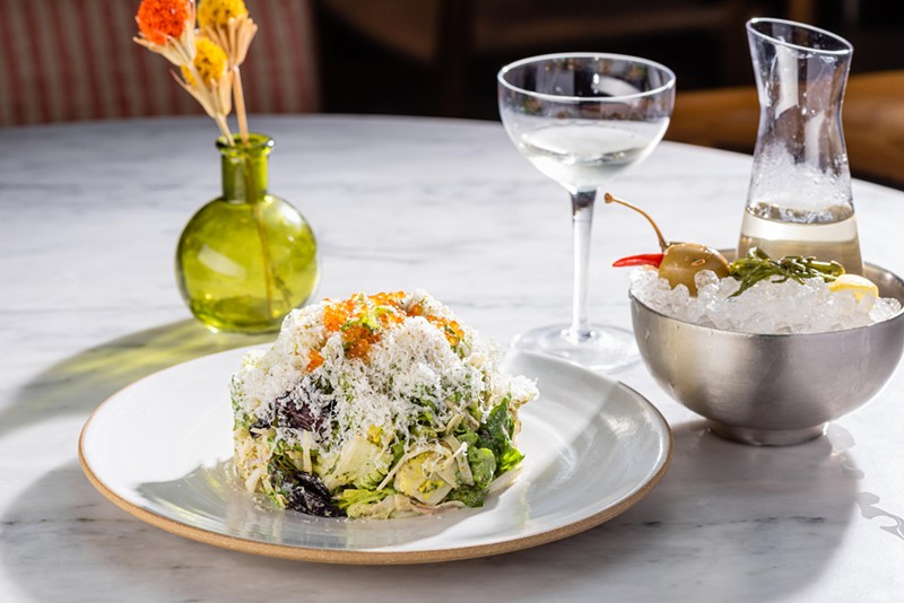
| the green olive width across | 2.4 cm |
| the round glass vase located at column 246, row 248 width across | 7.4 cm |
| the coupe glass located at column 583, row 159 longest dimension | 16.2 cm |
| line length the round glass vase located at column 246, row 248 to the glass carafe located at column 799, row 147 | 29.3 cm |
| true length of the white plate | 25.1 cm |
